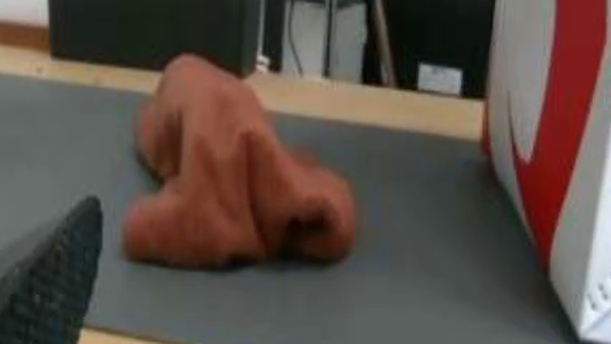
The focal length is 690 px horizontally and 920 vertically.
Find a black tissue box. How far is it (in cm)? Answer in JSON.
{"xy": [135, 24], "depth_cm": 79.3}
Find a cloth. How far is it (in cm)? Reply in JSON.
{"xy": [238, 201], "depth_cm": 31.0}
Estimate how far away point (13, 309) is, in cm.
9.2
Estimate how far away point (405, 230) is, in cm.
36.9
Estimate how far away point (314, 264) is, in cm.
31.7
